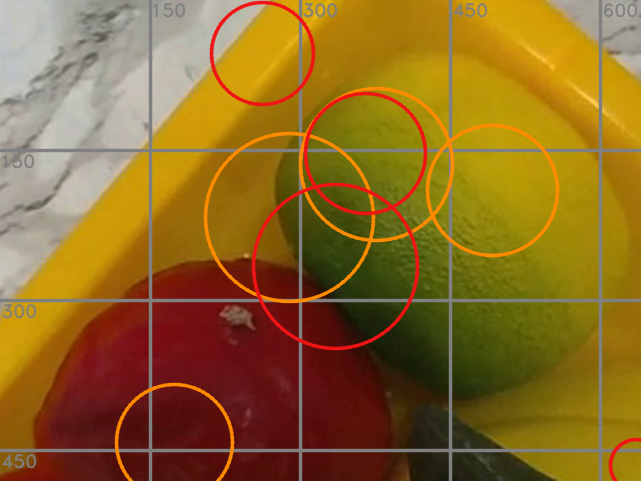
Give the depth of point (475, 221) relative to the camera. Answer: Point (475, 221) lies at roughly 160 mm from the camera.
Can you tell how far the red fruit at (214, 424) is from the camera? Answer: The range from the camera to the red fruit at (214, 424) is 147 mm.
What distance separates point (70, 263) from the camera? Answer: From the viewpoint of this photo, point (70, 263) is 172 mm away.
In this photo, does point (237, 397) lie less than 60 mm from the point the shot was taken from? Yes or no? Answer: no
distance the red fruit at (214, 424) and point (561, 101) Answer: Between the red fruit at (214, 424) and point (561, 101), the distance is 90 mm.
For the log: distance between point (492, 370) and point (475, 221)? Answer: The segment joining point (492, 370) and point (475, 221) has a length of 32 mm.
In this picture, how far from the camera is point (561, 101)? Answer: In this image, the depth of point (561, 101) is roughly 174 mm.
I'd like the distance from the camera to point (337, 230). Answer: The image puts point (337, 230) at a depth of 169 mm.
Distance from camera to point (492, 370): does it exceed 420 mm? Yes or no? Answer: no
